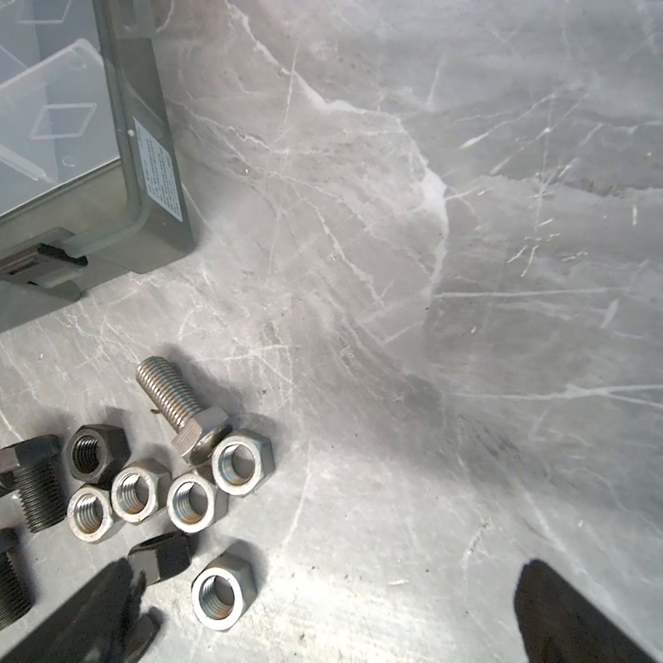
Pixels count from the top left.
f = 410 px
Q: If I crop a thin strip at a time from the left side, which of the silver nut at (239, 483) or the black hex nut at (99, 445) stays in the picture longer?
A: the silver nut
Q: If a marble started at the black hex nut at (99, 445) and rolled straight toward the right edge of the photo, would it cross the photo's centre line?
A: yes
